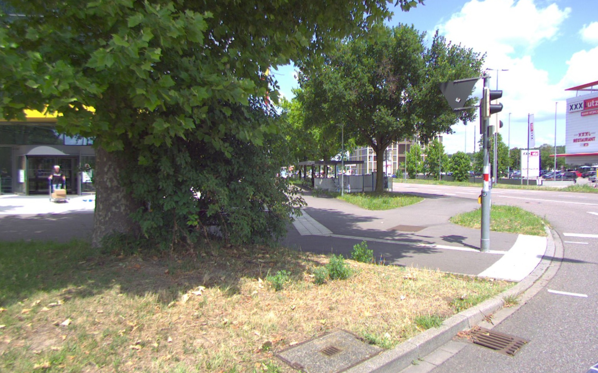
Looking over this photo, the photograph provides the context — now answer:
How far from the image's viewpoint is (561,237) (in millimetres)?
9734

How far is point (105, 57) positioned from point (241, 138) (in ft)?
6.84

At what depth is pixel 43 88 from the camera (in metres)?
3.21

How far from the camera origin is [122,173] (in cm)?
546

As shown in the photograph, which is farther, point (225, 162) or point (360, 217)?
point (360, 217)

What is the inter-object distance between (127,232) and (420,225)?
8810 mm

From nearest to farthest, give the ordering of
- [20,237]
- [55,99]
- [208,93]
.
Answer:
1. [55,99]
2. [208,93]
3. [20,237]

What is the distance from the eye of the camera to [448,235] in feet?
32.1

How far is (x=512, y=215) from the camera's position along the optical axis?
43.7 ft

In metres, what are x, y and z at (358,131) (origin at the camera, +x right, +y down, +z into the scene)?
(4.11, -3.71, 26.89)

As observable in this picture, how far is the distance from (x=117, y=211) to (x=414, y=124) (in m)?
19.1

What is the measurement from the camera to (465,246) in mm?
8439

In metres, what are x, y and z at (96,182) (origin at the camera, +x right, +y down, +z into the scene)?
(-3.03, -0.06, 5.73)

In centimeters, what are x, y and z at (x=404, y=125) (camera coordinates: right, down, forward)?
(587, -329, 2153)

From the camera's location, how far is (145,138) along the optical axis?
469 cm

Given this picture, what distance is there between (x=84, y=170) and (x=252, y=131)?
3505 mm

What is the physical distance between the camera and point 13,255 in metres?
6.22

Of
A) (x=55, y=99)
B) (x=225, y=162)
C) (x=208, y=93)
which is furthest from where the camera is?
(x=225, y=162)

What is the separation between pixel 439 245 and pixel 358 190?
73.8 feet

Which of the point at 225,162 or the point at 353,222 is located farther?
the point at 353,222

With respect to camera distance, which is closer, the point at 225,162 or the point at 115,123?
the point at 115,123

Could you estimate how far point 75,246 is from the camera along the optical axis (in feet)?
22.6

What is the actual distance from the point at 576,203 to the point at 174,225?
69.5ft
